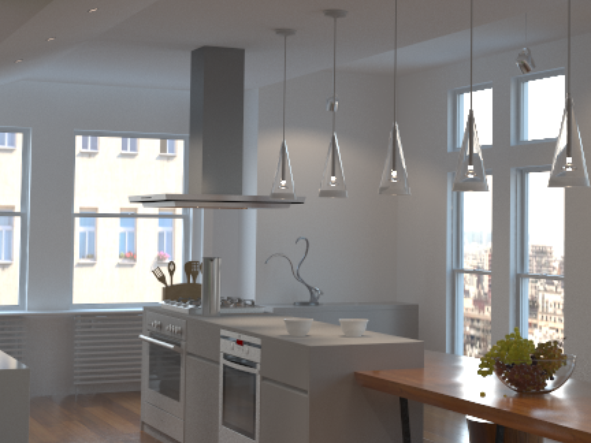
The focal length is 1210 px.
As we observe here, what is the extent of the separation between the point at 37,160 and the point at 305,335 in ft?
14.9

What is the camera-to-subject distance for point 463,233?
9.80 metres

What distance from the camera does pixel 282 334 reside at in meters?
6.25

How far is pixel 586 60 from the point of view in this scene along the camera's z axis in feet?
26.3

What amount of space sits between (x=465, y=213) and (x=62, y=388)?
3.56m

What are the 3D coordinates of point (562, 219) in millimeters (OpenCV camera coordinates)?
(1892, -12, 8471)

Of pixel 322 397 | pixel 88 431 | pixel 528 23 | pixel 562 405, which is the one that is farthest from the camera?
pixel 88 431

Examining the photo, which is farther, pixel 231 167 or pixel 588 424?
pixel 231 167

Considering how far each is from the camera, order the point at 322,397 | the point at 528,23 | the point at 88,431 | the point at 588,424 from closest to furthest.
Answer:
the point at 588,424, the point at 322,397, the point at 528,23, the point at 88,431

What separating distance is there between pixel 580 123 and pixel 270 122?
3020 mm

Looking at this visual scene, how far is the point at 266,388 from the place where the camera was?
6.17 m

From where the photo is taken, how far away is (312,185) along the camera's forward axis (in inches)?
407

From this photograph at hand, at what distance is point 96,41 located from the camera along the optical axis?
25.3ft

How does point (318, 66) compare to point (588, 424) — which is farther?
point (318, 66)

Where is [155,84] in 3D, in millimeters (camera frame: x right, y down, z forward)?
(-1134, -1122, 9982)

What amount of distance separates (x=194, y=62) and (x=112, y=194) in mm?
2724

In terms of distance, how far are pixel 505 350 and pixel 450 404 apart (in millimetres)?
310

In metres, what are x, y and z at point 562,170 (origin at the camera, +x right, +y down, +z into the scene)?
(0.97, -0.19, 4.34)

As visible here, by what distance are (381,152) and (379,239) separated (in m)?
0.76

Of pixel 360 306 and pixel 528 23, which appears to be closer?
pixel 528 23

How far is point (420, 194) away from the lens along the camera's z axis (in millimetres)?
10240

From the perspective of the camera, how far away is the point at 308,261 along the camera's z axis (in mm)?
10330

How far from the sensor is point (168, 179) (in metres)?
10.6
